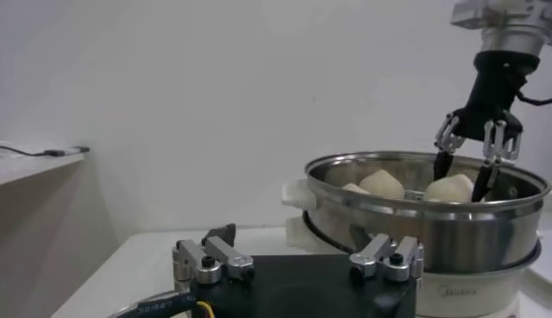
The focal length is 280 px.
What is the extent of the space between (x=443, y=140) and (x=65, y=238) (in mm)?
876

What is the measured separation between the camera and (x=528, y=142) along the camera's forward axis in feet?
2.416

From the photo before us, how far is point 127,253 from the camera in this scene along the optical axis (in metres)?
0.620

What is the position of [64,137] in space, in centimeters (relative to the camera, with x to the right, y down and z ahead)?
(-50.9, -5.7, 66.6)

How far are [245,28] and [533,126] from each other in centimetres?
77.0

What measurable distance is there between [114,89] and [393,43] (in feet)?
2.164

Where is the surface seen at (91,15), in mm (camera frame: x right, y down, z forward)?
(-409, -318, 613)

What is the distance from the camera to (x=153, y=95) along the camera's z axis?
657 millimetres

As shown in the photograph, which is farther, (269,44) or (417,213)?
(269,44)

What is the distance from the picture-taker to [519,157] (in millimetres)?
745

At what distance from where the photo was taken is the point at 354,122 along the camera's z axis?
2.287 feet

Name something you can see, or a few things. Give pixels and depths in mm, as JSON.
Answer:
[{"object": "bun", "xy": [456, 187], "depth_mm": 389}]

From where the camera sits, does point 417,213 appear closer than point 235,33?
Yes

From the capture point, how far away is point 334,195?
328 mm

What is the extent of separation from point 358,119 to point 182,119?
425 millimetres

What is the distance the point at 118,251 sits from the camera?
2.078 ft

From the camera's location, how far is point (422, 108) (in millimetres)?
699
